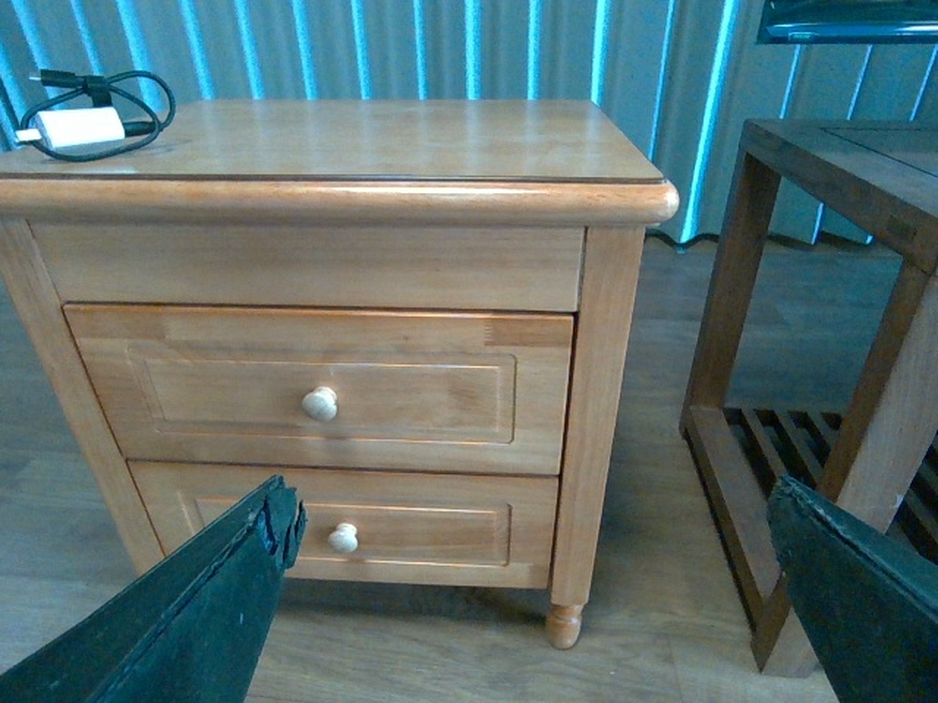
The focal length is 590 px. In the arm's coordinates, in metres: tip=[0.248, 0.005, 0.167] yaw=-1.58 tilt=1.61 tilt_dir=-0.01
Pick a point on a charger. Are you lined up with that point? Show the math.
Charger: at (87, 128)
Where the gripper would land if lowered vertically: below the image
Gap right in the image ~ -0.268 m
Gap up in the image ~ 0.337 m
Image right, in the arm's axes = (cos(yaw), sin(yaw)) = (cos(-1.58), sin(-1.58)) = (-0.009, -1.000)
Image up, in the arm's axes = (-sin(yaw), cos(yaw)) = (1.000, -0.009)
Move = gap right * image right + gap up * image up = -0.268 * (-0.009, -1.000) + 0.337 * (1.000, -0.009) = (0.339, 0.265) m
Target = tip + move = (0.248, 0.005) + (0.339, 0.265) = (0.587, 0.270) m
Distance to move = sqrt(0.339**2 + 0.265**2) = 0.430 m
Lined up (within 0.02 m)? 0.430 >= 0.02, so no
